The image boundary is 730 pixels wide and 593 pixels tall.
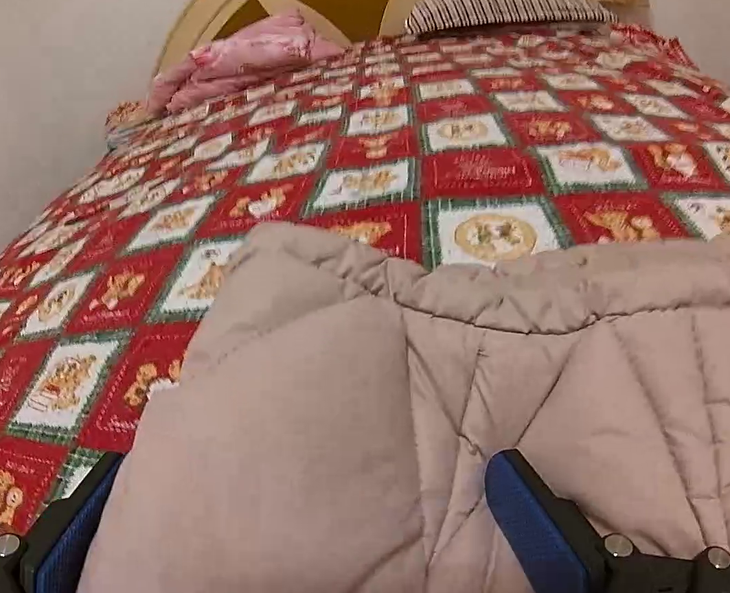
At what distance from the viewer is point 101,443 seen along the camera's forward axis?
189mm

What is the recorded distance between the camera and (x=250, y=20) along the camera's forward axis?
47.99 inches

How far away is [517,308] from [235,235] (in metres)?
0.245

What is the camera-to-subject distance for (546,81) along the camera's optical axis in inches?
20.48

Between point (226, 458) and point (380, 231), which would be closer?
point (226, 458)

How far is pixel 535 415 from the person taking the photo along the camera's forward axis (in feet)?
0.402

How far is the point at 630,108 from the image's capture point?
41.2cm

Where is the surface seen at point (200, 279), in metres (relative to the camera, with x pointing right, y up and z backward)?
(-0.117, 0.013, -0.287)

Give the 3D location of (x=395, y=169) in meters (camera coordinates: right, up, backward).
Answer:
(0.028, 0.110, -0.357)

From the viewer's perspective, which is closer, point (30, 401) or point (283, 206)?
point (30, 401)

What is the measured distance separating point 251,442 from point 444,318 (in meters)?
0.088

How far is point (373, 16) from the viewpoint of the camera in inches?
47.38

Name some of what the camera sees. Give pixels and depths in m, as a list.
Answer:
- bed (373, 168): 0.368 m

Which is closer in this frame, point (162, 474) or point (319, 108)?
point (162, 474)

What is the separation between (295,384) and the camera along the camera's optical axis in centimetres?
10.6

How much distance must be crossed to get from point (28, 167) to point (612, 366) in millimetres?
2063

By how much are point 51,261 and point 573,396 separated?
0.563m

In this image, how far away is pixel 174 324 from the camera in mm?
252
